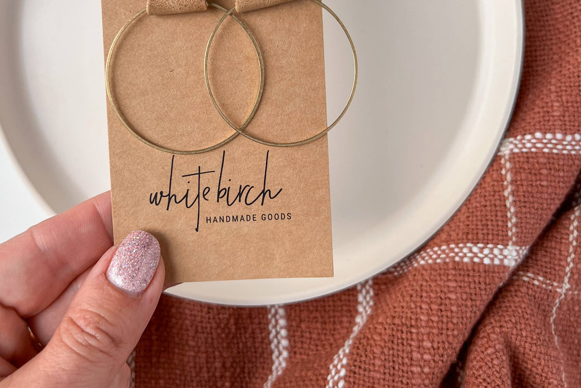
Question: How far does the kraft paper card lie from the point of view of this shot in cm? Digits only.
Answer: 19.2

Question: Say which is nearer to the lens: the spot at (170, 339) or the gold hoop near (161, 146).
Answer: gold hoop near (161, 146)

Question: How far into the scene is the spot at (31, 318), counting from the camera in cm? Digits only.
Answer: 23.9

Question: Seen from the camera, which is farther off, the spot at (207, 372) or the spot at (218, 217)?
Answer: spot at (207, 372)

Question: How far is the brass hoop earring near (177, 3) from where the picture was taken in cm? Digits only.
Answer: 18.8

